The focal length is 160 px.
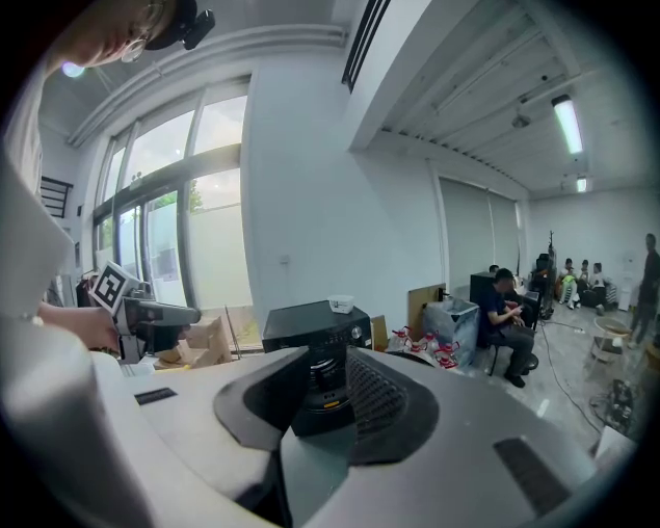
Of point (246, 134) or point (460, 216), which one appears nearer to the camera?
point (246, 134)

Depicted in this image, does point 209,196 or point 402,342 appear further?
point 209,196

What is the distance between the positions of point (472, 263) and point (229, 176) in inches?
158.06

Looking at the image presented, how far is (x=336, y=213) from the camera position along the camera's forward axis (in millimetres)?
1593

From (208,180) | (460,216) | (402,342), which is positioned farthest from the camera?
(460,216)

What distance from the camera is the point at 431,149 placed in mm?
1727

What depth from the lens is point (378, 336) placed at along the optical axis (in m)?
1.634

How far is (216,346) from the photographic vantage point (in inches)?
53.20

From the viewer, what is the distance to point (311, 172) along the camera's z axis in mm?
1530

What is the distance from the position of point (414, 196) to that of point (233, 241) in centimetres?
229.7

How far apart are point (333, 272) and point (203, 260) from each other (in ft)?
5.364

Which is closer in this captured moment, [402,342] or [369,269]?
[402,342]

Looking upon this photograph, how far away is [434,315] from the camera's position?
1.587 m

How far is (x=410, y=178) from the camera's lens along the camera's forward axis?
175.6 centimetres

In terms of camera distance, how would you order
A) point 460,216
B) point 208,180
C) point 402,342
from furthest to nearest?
point 460,216, point 208,180, point 402,342

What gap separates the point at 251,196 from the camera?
4.685 ft

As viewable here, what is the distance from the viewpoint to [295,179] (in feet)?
4.938

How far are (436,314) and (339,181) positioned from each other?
1852 mm

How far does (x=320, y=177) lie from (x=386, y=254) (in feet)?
3.610

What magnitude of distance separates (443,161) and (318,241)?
2.278 m

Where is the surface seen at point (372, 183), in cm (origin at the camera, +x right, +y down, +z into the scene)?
(48.5, -92.2, 166.0)

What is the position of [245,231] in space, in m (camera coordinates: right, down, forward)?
(-0.828, -0.327, 1.429)

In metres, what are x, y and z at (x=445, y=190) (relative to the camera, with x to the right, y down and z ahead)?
(1.845, -1.187, 2.075)
